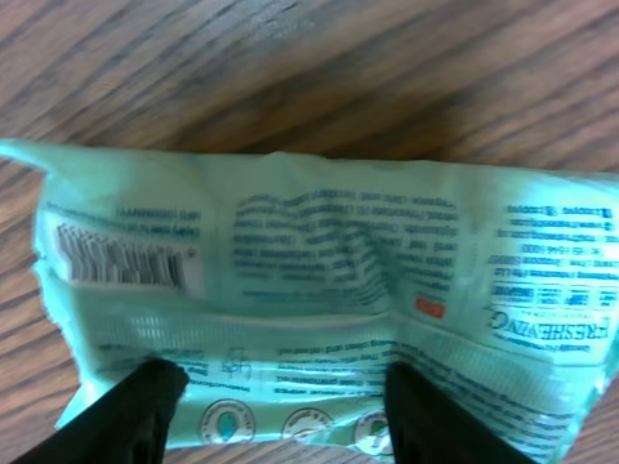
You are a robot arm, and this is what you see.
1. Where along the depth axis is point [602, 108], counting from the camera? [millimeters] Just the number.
95
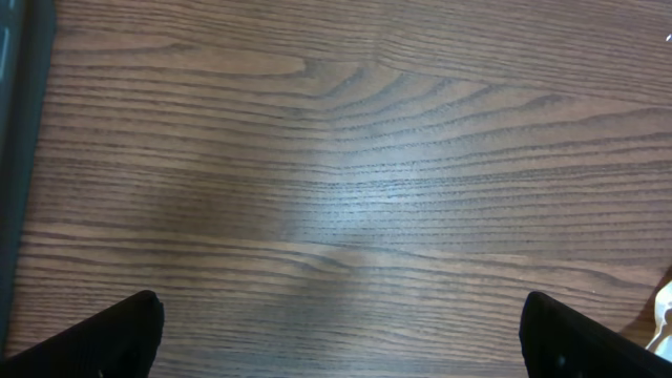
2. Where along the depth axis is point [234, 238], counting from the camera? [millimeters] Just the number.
219
